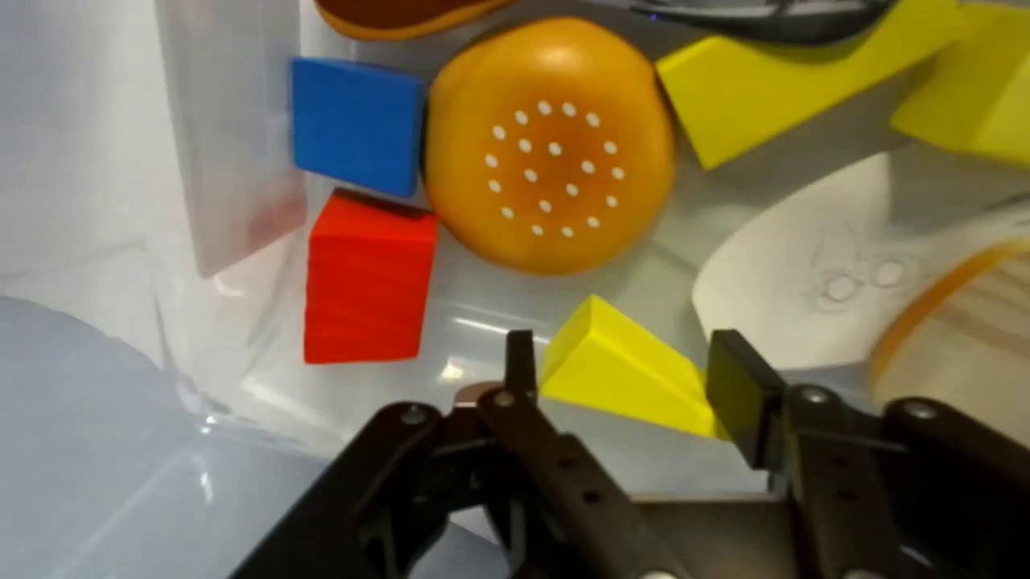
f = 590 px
**Question:** Judging by the image, how wide do you think the blue block at (357, 124) is? A rough figure will do. Tell me briefly.
**Answer:** Around 0.04 m across.

**Question:** what is distance between the yellow wedge block at (628, 370) and the orange toy bun at (552, 145)
A rough figure will do. Tell me briefly.
**Answer:** About 0.06 m apart.

**Question:** Distance of the blue block at (357, 124) from the lens? A rough figure will do. Tell me briefly.
**Answer:** About 0.16 m.

